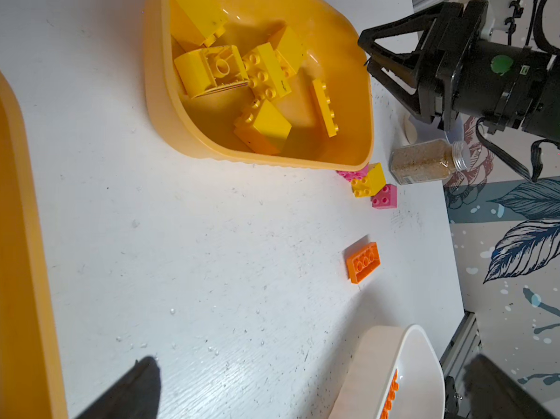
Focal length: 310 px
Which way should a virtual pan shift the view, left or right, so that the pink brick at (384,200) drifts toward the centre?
right
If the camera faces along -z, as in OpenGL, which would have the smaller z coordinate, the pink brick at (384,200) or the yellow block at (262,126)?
the pink brick
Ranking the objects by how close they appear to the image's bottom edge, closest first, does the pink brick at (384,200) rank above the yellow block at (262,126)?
yes
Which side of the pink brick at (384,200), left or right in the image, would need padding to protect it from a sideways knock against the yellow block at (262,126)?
left
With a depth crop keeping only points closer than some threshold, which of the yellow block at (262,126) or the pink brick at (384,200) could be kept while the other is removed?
the yellow block
